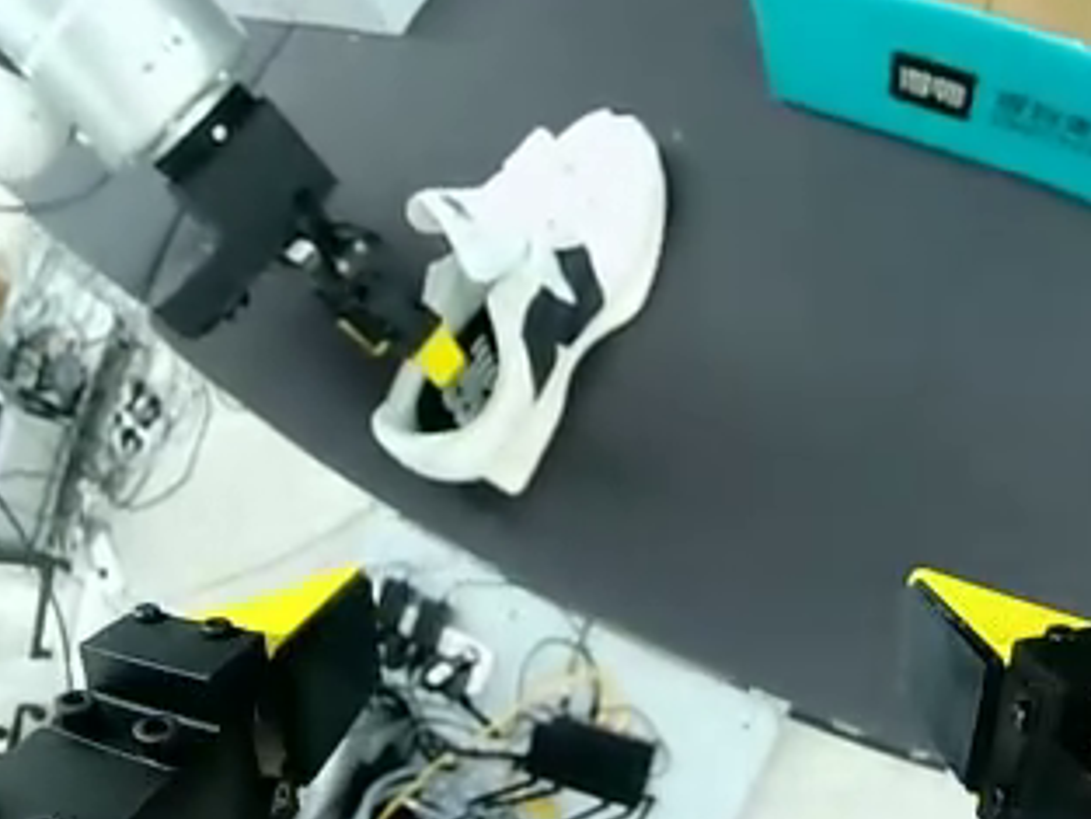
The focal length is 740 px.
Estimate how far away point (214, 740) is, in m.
0.064
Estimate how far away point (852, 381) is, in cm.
47.9
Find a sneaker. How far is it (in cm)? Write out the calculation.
Location: (548, 259)
Edge pixels: (492, 487), (550, 136)
Apparent size = √((550 − 492)² + (487 − 136)²) = 356 px
Real size ≈ 24.6 cm
Distance from the camera = focal length × real size ÷ apparent size = 740 × 24.6 ÷ 356 = 51.1 cm
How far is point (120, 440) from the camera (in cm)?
160.7
